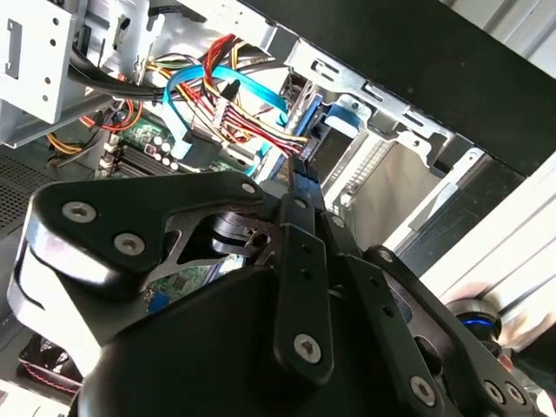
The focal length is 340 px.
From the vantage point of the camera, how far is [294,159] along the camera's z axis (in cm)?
16.5

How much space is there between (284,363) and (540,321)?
812 mm

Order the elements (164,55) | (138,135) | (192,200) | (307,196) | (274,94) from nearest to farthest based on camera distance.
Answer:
(192,200), (307,196), (274,94), (164,55), (138,135)

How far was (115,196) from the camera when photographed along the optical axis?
0.082m

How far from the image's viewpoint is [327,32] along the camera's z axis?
135 millimetres

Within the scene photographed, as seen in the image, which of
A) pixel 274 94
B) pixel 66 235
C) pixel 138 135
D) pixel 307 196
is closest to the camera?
pixel 66 235

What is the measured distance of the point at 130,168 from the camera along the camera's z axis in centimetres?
35.6

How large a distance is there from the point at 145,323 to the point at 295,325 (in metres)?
0.029

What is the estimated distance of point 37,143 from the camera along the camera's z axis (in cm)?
37.1

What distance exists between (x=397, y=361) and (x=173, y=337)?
0.046 metres

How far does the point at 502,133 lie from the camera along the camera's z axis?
0.478ft

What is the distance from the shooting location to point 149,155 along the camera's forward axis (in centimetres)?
34.5

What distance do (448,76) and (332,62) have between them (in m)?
0.047

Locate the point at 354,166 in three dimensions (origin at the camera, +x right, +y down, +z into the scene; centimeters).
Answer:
(4.2, -2.2, 18.4)

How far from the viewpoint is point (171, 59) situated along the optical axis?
0.295m

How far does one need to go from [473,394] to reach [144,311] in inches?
3.13

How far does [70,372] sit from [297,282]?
0.375 m

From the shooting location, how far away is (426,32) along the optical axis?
0.131 metres

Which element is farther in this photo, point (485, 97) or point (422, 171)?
point (422, 171)

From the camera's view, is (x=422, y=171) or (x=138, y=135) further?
(x=138, y=135)

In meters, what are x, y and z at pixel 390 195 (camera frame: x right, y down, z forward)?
(0.090, -0.009, 0.272)

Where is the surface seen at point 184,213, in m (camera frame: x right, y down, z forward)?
(-0.025, 0.002, 0.092)

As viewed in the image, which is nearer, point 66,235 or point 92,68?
point 66,235
